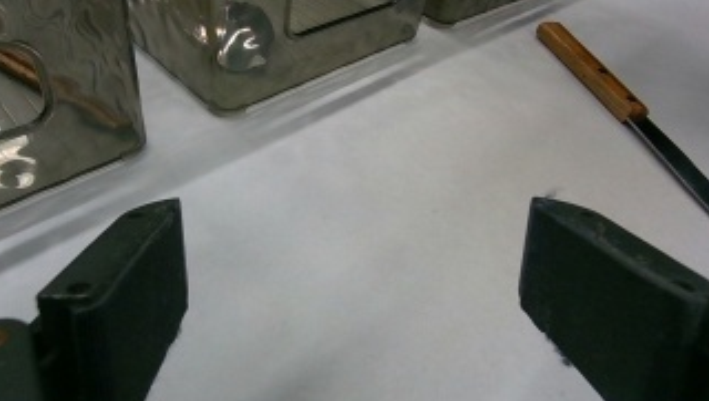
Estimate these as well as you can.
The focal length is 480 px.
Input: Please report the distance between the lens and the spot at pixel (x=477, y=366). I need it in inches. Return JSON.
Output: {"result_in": 6.2}
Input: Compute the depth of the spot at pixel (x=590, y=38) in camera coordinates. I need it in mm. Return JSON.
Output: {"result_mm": 350}
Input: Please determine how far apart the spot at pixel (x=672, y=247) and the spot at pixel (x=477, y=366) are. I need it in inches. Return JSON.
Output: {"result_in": 4.5}
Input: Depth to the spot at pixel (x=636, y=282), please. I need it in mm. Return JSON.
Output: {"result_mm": 74}
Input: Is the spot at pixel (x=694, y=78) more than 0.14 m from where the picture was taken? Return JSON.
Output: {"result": true}
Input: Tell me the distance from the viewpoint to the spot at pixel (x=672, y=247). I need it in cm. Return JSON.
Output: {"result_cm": 21.2}
